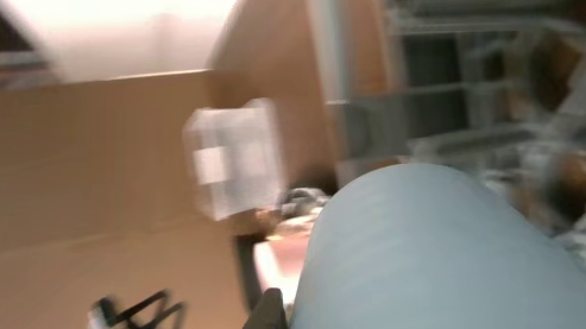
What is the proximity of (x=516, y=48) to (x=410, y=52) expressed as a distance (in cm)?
5.4

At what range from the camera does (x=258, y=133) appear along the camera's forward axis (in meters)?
0.664

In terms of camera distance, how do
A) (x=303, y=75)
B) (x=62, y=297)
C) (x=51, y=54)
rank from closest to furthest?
(x=303, y=75) < (x=51, y=54) < (x=62, y=297)

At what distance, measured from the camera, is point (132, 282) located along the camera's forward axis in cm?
103.0

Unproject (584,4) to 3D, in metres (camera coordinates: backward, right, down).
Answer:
(-0.170, 0.129, -0.071)

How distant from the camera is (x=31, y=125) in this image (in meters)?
0.960

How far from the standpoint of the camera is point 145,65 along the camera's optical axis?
98.3cm

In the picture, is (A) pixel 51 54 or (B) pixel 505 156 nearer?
(B) pixel 505 156

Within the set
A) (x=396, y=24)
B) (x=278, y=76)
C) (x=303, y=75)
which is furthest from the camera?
(x=278, y=76)

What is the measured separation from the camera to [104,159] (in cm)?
101.7

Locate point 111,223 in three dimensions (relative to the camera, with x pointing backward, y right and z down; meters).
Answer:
(-1.018, -0.482, 0.158)

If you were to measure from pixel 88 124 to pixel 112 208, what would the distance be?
230 mm

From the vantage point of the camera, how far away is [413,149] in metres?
0.216

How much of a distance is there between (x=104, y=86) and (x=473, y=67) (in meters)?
1.017

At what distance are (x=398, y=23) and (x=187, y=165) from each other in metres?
0.996

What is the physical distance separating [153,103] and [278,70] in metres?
0.612

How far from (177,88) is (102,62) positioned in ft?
0.754

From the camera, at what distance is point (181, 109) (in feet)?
3.596

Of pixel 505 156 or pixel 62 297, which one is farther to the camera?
pixel 62 297

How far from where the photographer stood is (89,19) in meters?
0.682

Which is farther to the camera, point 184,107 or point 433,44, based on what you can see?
point 184,107

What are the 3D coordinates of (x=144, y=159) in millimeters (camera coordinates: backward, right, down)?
(-1053, -406, -13)

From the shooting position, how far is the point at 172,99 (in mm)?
1089
